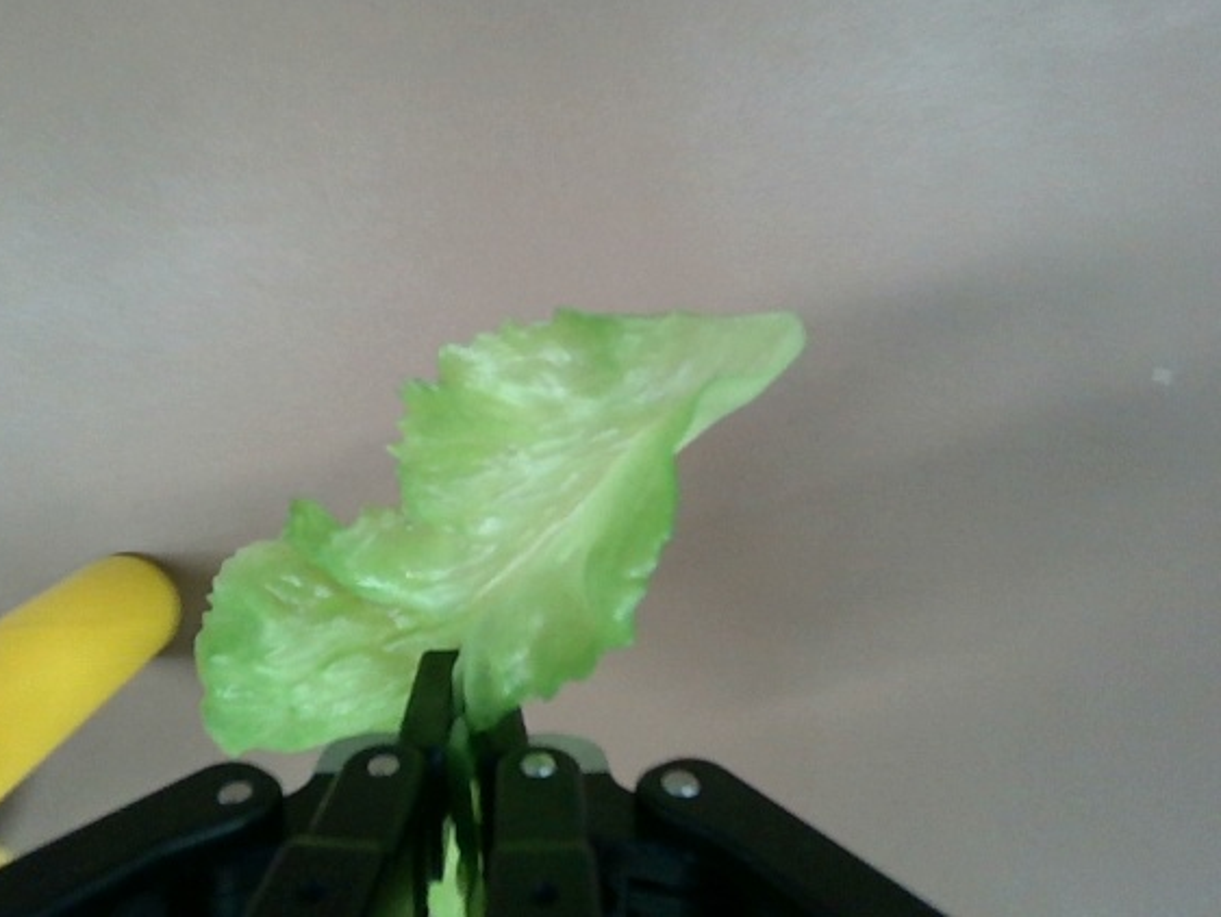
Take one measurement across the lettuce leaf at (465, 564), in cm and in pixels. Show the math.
True size: about 12.7 cm
Edge pixels: (277, 749), (718, 317)
Apparent size = sqrt((718 - 277)^2 + (749 - 317)^2) = 617 px
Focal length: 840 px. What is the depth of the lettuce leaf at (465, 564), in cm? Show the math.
Distance = focal length * true size / apparent size = 840 * 12.7 / 617 = 17.3 cm
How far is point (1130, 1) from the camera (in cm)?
29.9
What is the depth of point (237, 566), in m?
0.180
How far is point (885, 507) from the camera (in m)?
0.330
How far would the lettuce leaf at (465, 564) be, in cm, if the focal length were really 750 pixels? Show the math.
Distance = focal length * true size / apparent size = 750 * 12.7 / 617 = 15.4 cm
